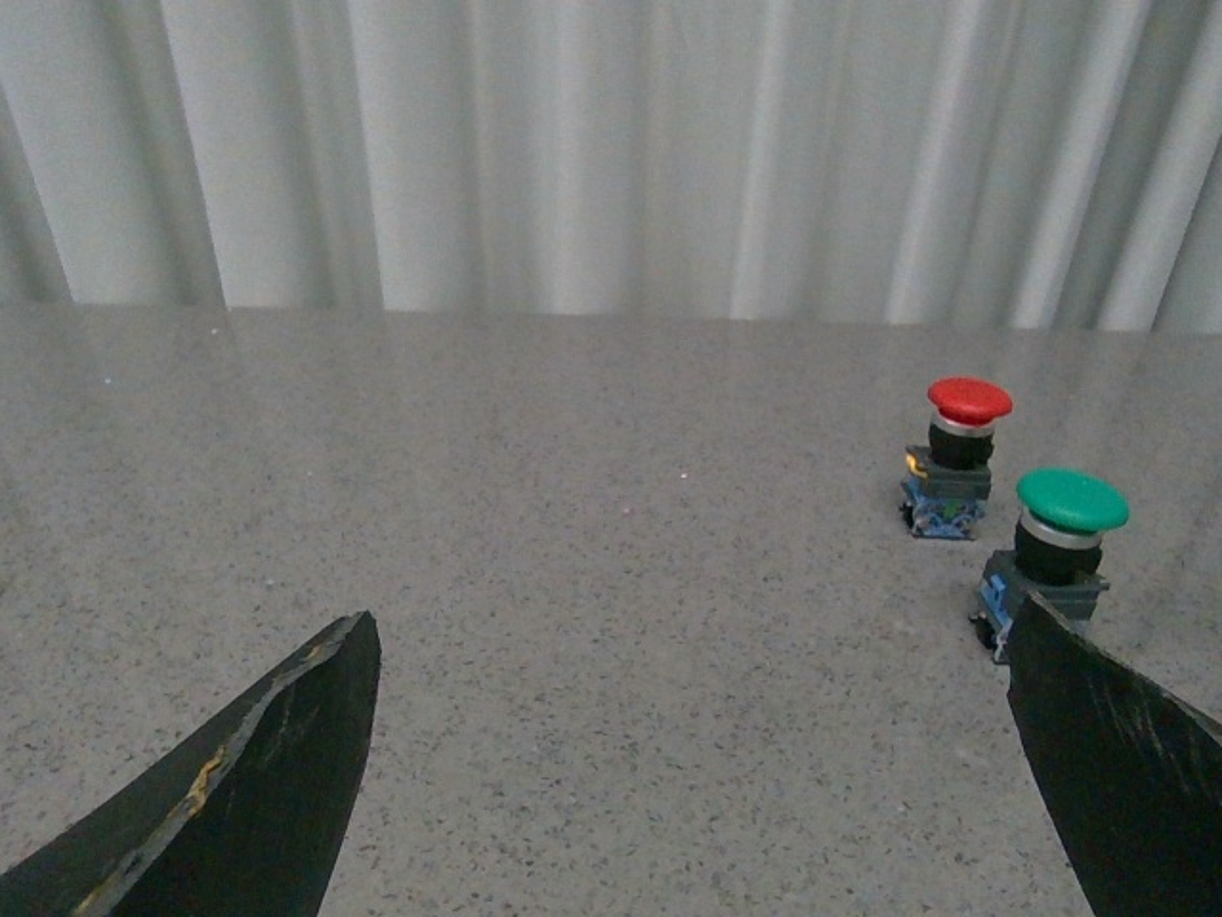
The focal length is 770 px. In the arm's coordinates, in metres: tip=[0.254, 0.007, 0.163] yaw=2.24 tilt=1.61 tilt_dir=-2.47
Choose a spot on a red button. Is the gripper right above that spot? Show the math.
Red button: at (965, 400)
Spot straight below the gripper: below the image
Offset right in the image ≈ 0.159 m
Offset up in the image ≈ 0.246 m
Image right, in the arm's axes = (cos(yaw), sin(yaw)) = (cos(2.24), sin(2.24)) = (-0.620, 0.784)
Image up, in the arm's axes = (-sin(yaw), cos(yaw)) = (-0.784, -0.620)
Move = offset right × image right + offset up × image up = 0.159 × (-0.620, 0.784) + 0.246 × (-0.784, -0.620) = (-0.291, -0.028) m
Target = tip + move = (0.254, 0.007) + (-0.291, -0.028) = (-0.037, -0.021) m
Distance to move = √((-0.291)² + (-0.028)²) = 0.292 m
Lined up (within 0.02 m)? 0.292 ≥ 0.02, so no
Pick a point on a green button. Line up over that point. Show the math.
Green button: at (1066, 497)
Spot straight below the gripper: below the image
Offset right in the image ≈ 0.161 m
Offset up in the image ≈ 0.160 m
Image right, in the arm's axes = (cos(yaw), sin(yaw)) = (cos(2.24), sin(2.24)) = (-0.620, 0.784)
Image up, in the arm's axes = (-sin(yaw), cos(yaw)) = (-0.784, -0.620)
Move = offset right × image right + offset up × image up = 0.161 × (-0.620, 0.784) + 0.160 × (-0.784, -0.620) = (-0.225, 0.027) m
Target = tip + move = (0.254, 0.007) + (-0.225, 0.027) = (0.029, 0.034) m
Distance to move = √((-0.225)² + 0.027²) = 0.227 m
Already lined up (within 0.02 m)? 0.227 ≥ 0.02, so no
